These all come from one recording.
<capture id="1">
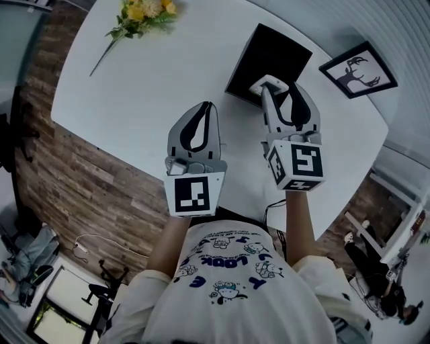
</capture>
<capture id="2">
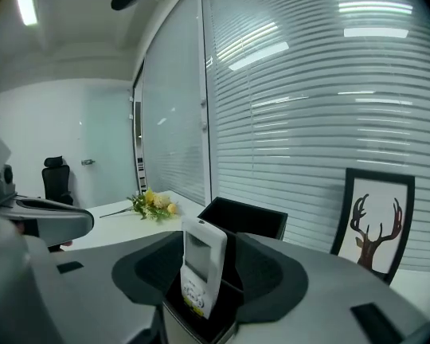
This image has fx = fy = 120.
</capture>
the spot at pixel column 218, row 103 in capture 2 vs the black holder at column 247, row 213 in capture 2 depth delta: 8 inches.
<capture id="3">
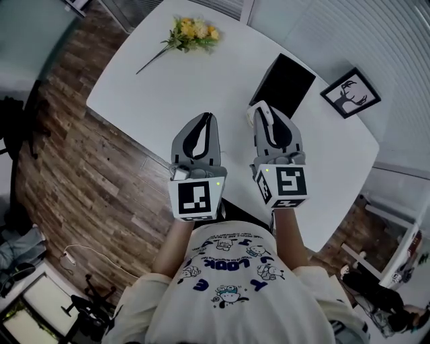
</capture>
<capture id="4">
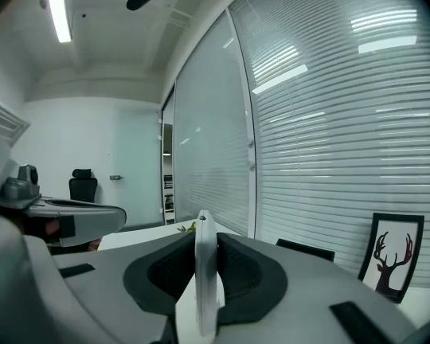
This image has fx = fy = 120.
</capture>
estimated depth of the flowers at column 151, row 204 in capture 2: 15 inches.
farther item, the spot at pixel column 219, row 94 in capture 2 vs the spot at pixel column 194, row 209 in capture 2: The spot at pixel column 194, row 209 in capture 2.
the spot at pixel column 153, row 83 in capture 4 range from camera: 79 inches.
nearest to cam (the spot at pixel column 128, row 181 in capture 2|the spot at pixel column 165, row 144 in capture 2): The spot at pixel column 165, row 144 in capture 2.
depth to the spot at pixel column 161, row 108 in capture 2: 29 inches.
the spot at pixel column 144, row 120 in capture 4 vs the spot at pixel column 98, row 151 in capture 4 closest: The spot at pixel column 98, row 151 in capture 4.
